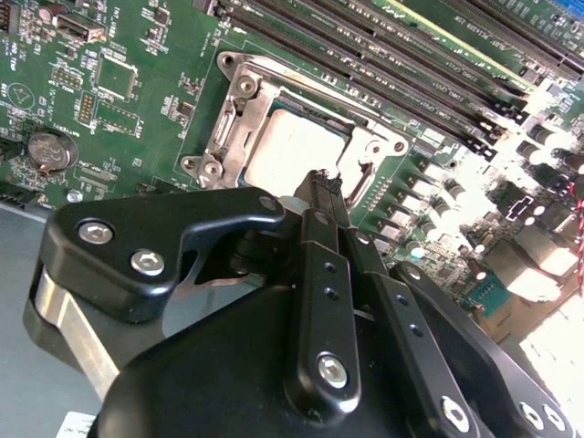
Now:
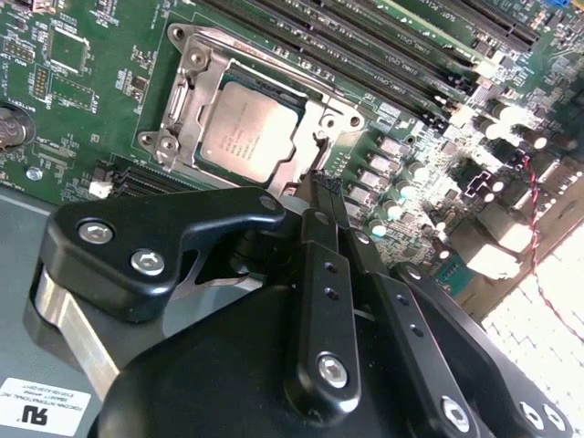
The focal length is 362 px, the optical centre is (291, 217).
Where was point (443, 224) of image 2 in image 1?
[481, 247]
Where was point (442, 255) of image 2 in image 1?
[478, 277]
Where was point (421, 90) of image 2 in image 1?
[466, 117]
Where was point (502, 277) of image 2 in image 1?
[541, 300]
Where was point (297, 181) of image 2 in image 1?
hidden
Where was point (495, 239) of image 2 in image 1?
[536, 262]
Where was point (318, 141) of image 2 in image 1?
[362, 166]
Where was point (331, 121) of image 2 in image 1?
[377, 147]
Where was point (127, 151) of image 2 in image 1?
[168, 175]
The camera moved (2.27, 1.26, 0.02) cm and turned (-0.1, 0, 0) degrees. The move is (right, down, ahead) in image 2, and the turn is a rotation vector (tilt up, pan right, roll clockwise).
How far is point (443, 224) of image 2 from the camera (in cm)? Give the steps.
Same point in image 1: (481, 247)
Lens distortion: small
Without the rotation = (481, 247) rotated by (0.1, 0, 0) degrees = (481, 246)
Shift in x = 481 - 443 = 38 px
Pixels from centre = 481 - 291 = 190 px
Depth = (focal length · move right - pixels from centre · move ahead) / shift = (362 · 2.27 - 190 · 0.02) / 38 = (821.74 - 3.8) / 38 = 817.94 / 38 = 21.5 cm
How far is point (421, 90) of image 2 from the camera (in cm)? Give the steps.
Same point in image 1: (466, 117)
Lens distortion: small
Without the rotation = (466, 117) rotated by (0.1, 0, 0) degrees = (466, 116)
Shift in x = 466 - 421 = 45 px
Pixels from centre = 466 - 291 = 175 px
Depth = (focal length · move right - pixels from centre · move ahead) / shift = (362 · 2.27 - 175 · 0.02) / 45 = (821.74 - 3.5) / 45 = 818.24 / 45 = 18.2 cm
